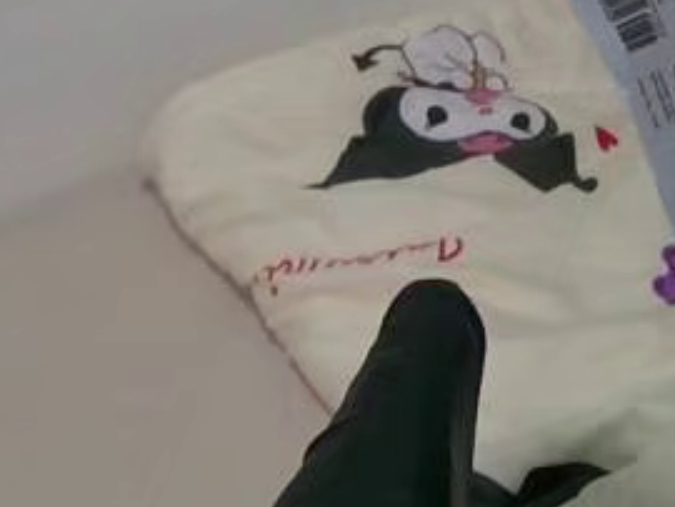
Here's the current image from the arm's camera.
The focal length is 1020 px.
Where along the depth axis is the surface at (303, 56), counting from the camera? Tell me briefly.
34.0 inches from the camera.
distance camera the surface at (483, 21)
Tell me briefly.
Estimated at 35.1 inches.
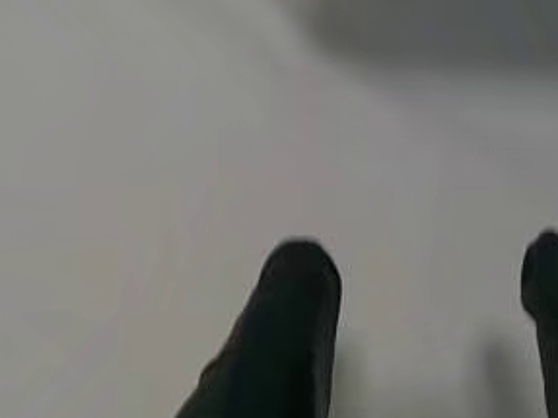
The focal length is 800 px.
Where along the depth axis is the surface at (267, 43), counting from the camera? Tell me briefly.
8.7 inches from the camera.
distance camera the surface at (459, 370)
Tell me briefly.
Estimated at 5.5 inches.
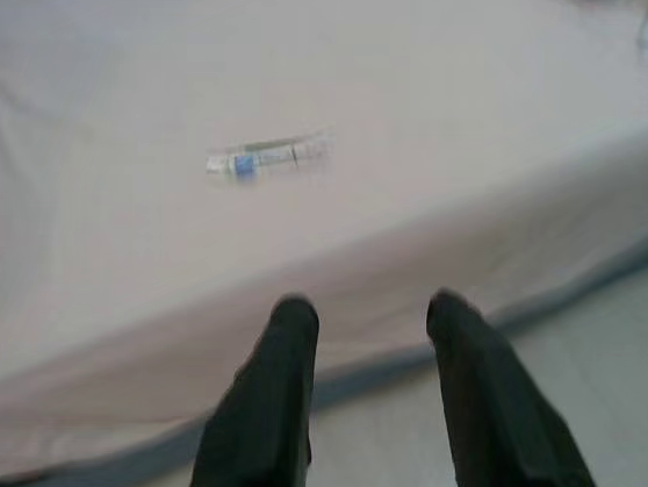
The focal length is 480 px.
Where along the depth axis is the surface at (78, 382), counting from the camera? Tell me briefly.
19.4 inches from the camera.
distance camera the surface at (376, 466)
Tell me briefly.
Estimated at 30.0 inches.
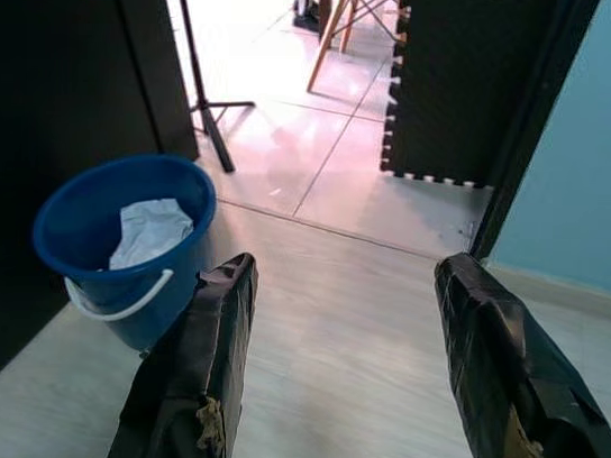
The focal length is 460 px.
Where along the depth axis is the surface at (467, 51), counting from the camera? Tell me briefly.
34.7 inches from the camera.
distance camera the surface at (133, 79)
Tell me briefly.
Estimated at 38.3 inches.
